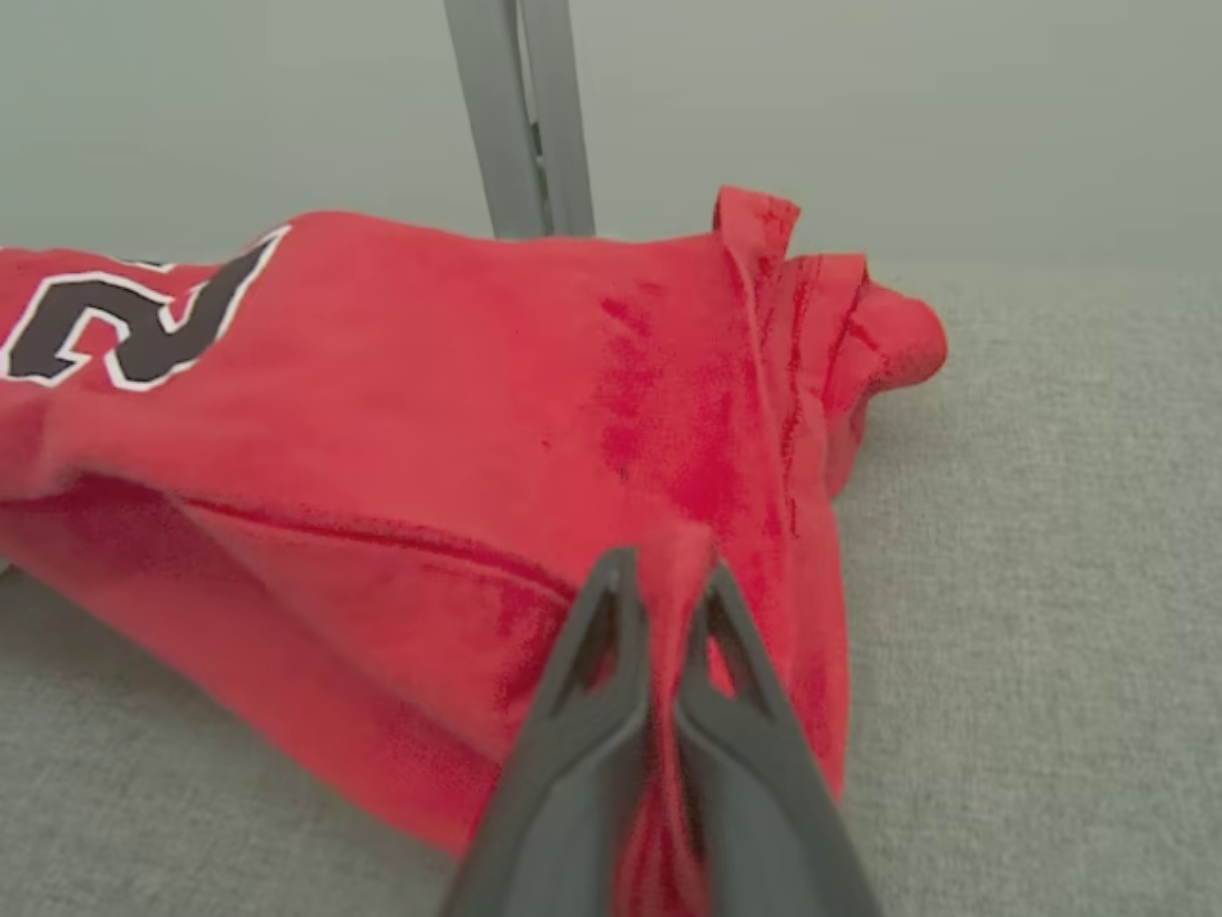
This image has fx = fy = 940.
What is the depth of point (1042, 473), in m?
0.226
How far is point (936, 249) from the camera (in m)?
0.616
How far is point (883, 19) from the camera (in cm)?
53.7
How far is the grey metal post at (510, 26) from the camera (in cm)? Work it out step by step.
Physical size ~ 7.9 cm
Edge pixels: (450, 33), (571, 19)
Size in pixels = sqrt((571 - 450)**2 + (33 - 19)**2) = 122 px
Depth = focal length * physical size / size in pixels = 940 * 7.9 / 122 = 60.9 cm
